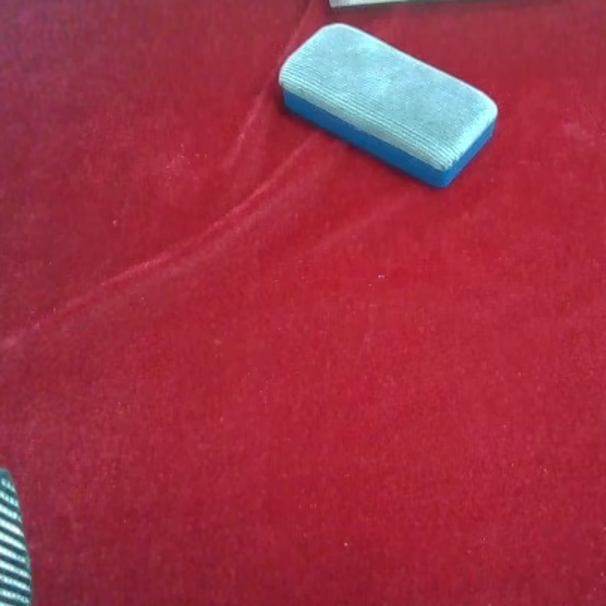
the felt near [314, 407] left or right of hand ... left
jaw tip to the eraser near [418, 118] distance (inches) ... 14.6
end effector approach offset of the felt near [314, 407] (inches) ... 9.8
